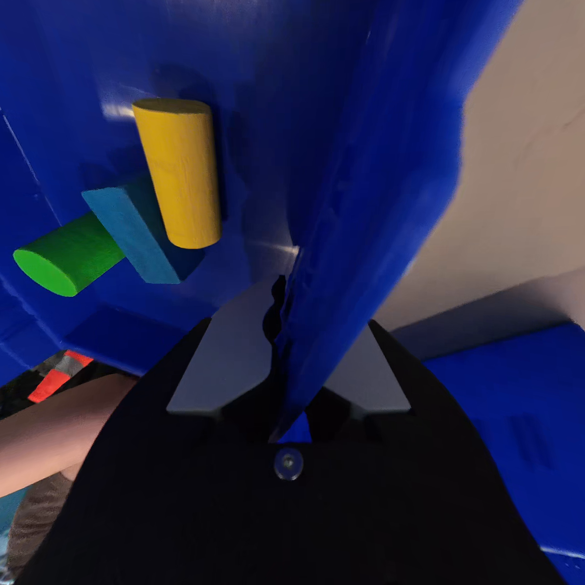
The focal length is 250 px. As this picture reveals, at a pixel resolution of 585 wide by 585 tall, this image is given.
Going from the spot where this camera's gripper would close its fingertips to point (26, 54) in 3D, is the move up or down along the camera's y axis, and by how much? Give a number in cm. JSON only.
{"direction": "up", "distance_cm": 10.5}

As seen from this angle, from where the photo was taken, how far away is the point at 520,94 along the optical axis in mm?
87

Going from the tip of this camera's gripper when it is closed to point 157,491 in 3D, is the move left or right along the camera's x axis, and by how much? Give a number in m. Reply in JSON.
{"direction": "left", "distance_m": 0.024}

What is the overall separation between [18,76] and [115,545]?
20.2cm

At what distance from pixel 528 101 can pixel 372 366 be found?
0.11 m

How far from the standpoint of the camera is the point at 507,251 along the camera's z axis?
0.406 feet

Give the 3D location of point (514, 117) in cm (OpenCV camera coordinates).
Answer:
(8.3, -6.5, 9.1)

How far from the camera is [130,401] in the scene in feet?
0.22

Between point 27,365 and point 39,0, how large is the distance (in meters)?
0.23

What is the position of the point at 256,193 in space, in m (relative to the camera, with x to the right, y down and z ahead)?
(-0.019, -0.053, 0.131)

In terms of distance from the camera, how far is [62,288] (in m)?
0.13

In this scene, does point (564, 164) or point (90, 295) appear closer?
point (564, 164)

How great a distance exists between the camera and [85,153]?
5.55 inches

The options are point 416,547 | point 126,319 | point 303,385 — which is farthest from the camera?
point 126,319

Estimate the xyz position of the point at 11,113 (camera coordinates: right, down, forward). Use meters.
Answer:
(-0.156, -0.099, 0.136)

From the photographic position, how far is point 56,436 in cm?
25.5

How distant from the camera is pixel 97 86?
11.6 cm

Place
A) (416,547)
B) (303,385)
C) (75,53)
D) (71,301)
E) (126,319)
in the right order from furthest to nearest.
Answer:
(126,319) → (71,301) → (75,53) → (303,385) → (416,547)

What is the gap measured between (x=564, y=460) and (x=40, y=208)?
32.2 cm

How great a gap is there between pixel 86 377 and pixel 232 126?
64.8 cm

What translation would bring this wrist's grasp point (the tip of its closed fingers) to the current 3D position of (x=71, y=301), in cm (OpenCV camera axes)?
(-19.4, 1.4, 7.3)

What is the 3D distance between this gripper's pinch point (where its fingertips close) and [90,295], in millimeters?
209

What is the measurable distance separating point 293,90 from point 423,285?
12.2 centimetres

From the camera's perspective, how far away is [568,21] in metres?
0.07

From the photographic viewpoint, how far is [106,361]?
8.80 inches

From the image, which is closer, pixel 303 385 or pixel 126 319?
pixel 303 385

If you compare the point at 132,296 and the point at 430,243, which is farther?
the point at 132,296
